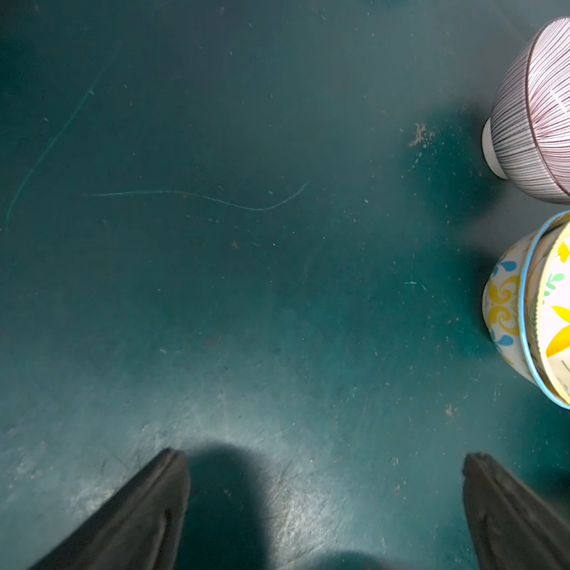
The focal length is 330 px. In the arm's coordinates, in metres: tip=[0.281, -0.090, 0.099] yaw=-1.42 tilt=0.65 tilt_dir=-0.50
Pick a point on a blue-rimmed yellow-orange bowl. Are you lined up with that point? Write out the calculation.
Blue-rimmed yellow-orange bowl: pixel (502, 300)
Where the gripper would land if lowered straight down: (257, 393)
Gap right in the image ≈ 0.141 m
Gap up in the image ≈ 0.046 m
Image right, in the arm's axes = (cos(yaw), sin(yaw)) = (cos(-1.42), sin(-1.42)) = (0.150, -0.989)
Image up, in the arm's axes = (-sin(yaw), cos(yaw)) = (0.989, 0.150)
Move = gap right * image right + gap up * image up = 0.141 * (0.150, -0.989) + 0.046 * (0.989, 0.150) = (0.067, -0.133) m
Target = tip + move = (0.281, -0.090) + (0.067, -0.133) = (0.348, -0.223) m
Distance to move = sqrt(0.067^2 + (-0.133)^2) = 0.149 m
Lined up (within 0.02 m)? 0.149 >= 0.02, so no
